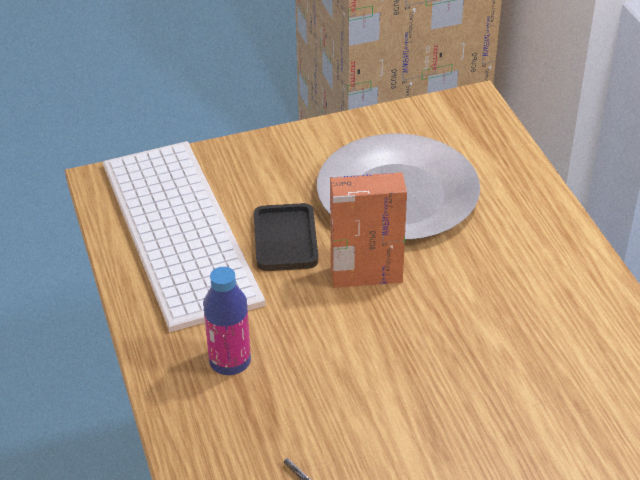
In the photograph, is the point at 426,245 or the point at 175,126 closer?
the point at 426,245

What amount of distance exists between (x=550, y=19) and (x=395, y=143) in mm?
976

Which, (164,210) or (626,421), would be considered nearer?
(626,421)

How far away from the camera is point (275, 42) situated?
3.72m

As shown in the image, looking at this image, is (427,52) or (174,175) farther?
(427,52)

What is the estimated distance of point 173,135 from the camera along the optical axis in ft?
11.16

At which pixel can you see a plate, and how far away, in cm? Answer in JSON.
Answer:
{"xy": [426, 174], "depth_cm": 185.2}

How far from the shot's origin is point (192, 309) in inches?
64.48

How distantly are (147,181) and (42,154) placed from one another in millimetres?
1604

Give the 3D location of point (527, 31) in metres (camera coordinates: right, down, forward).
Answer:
(0.466, -0.468, 2.848)

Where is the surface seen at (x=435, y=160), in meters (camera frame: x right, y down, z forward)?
(0.170, -0.117, 1.863)

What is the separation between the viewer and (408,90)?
2912 mm

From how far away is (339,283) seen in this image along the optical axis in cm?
168.2

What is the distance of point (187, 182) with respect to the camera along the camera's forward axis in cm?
182.9

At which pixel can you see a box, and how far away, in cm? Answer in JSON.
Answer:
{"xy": [367, 229], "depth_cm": 162.1}

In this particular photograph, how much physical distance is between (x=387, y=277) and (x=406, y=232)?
0.300ft

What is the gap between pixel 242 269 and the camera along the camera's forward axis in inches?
66.58

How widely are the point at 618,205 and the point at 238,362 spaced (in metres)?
1.42

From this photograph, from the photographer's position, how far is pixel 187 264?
1.70m
